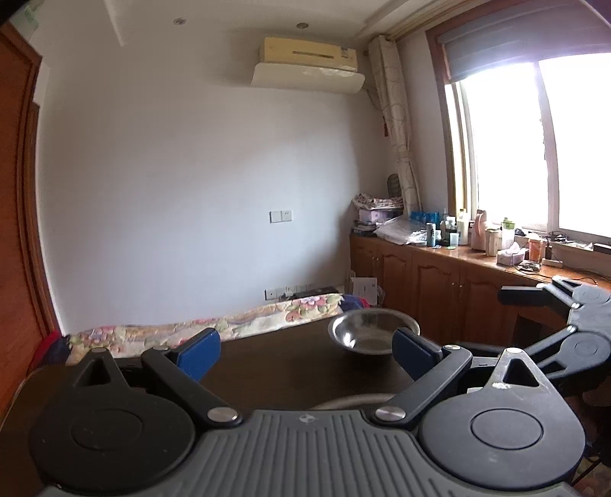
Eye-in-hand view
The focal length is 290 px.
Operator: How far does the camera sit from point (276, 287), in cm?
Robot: 215.3 cm
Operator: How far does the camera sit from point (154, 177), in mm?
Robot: 1663 mm
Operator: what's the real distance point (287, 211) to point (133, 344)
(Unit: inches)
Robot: 55.5 in
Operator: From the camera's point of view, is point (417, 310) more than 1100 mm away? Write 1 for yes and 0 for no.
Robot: 1
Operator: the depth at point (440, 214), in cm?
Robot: 180.5 cm
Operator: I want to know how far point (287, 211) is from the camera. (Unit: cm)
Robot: 206.6 cm
